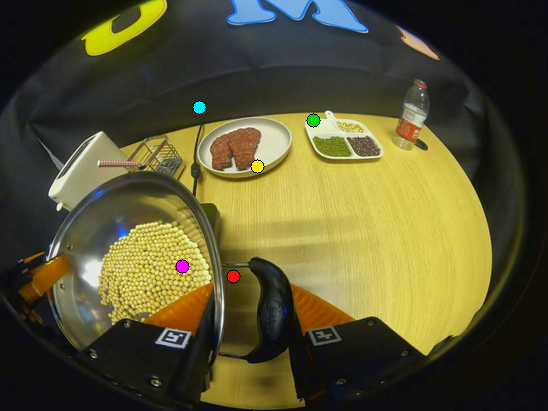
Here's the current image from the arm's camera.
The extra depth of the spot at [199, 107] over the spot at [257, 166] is 2.6 in.
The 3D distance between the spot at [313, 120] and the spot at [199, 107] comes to 12.2 in.
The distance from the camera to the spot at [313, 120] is 16.0 in.
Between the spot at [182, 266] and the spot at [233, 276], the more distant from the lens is the spot at [233, 276].
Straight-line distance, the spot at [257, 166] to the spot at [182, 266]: 10.0 in.
